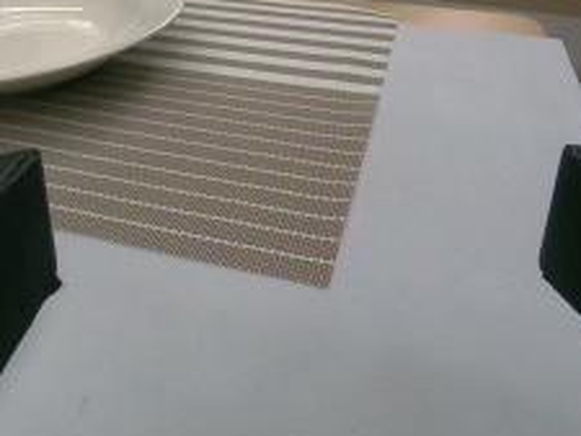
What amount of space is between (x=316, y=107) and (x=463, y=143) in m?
0.08

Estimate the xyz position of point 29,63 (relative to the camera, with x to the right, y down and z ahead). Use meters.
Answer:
(-0.157, -0.093, 0.325)

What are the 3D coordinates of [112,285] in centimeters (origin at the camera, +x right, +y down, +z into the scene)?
(-6.6, 2.5, 20.5)

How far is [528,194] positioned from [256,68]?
175mm

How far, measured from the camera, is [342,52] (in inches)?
14.39

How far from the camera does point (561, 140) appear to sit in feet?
0.95

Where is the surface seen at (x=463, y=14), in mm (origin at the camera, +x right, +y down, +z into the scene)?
(149, -177, 485)

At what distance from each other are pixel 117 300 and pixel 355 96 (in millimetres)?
185

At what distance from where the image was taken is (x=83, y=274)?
208mm

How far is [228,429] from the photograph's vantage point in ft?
0.54

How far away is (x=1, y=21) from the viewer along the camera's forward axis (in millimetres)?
365

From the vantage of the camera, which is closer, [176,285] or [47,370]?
[47,370]

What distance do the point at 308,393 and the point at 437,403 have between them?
0.04m

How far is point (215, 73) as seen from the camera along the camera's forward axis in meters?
0.34

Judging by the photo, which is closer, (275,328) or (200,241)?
(275,328)

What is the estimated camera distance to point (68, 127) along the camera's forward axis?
11.19 inches

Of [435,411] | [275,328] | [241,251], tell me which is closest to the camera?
[435,411]

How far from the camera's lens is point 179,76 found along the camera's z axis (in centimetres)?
33.3

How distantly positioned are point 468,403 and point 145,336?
0.340ft

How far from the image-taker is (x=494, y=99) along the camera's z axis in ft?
1.05

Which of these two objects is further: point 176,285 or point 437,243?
point 437,243

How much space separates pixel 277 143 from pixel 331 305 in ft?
0.35

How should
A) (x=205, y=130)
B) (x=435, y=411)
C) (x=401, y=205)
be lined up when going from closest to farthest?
(x=435, y=411) → (x=401, y=205) → (x=205, y=130)
